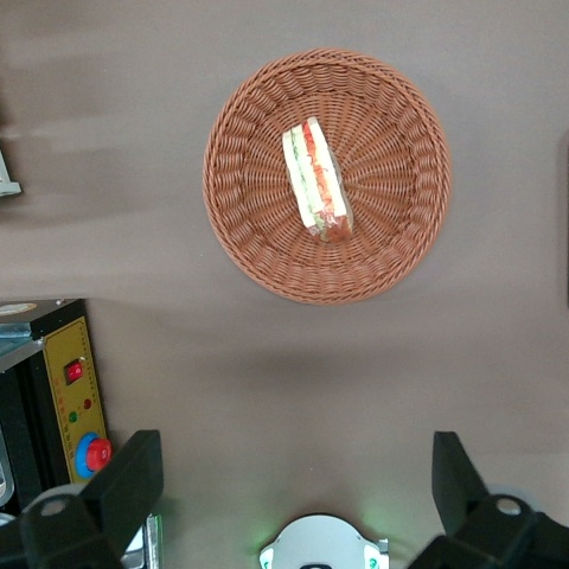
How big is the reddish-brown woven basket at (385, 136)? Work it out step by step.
True size ~ 29.3 cm
Edges: (327, 49), (327, 304)
Size in the image = 304 - 49 = 255 px
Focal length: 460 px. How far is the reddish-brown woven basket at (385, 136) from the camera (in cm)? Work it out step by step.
Depth = focal length * true size / size in the image = 460 * 29.3 / 255 = 52.9 cm
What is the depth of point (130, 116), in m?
0.58
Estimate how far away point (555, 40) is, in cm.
55.5
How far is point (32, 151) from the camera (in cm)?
59.2
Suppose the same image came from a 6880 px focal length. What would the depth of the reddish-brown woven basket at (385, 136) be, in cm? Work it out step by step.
Depth = focal length * true size / size in the image = 6880 * 29.3 / 255 = 790.5 cm
